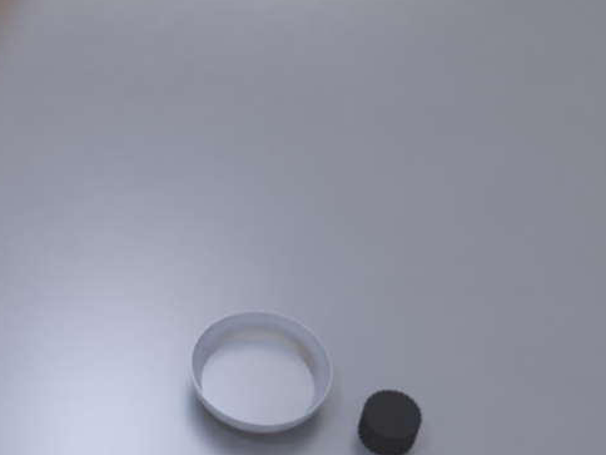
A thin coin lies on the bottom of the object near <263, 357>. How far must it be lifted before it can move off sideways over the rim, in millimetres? 25mm
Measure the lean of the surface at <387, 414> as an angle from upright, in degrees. 90 degrees
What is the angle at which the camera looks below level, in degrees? 45 degrees
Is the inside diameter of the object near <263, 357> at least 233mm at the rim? no
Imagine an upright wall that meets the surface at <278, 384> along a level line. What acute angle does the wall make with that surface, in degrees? 90 degrees
